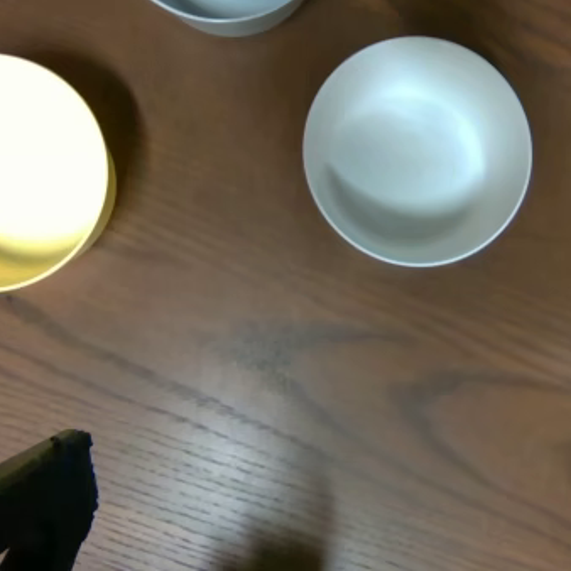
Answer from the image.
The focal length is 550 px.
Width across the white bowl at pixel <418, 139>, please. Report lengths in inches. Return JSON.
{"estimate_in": 4.7}

